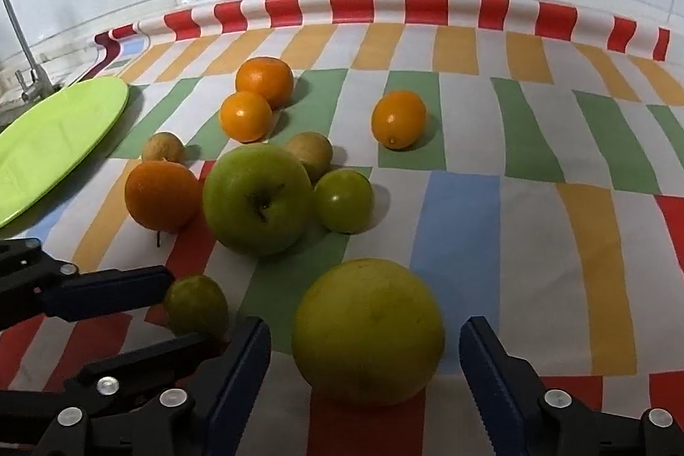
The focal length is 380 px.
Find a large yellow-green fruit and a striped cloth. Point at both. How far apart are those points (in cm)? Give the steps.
Large yellow-green fruit: at (367, 342), depth ≈ 9.7 cm
Striped cloth: at (590, 195), depth ≈ 18.5 cm
Gap across the image ≈ 13.3 cm
Depth gap = 18.5 − 9.7 = 8.8 cm
Straight-line distance = √(gap across the image² + depth gap²) = √(13.3² + 8.8²) = 15.9 cm
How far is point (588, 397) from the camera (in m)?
0.12
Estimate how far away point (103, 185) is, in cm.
21.9
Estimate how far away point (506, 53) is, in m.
0.30
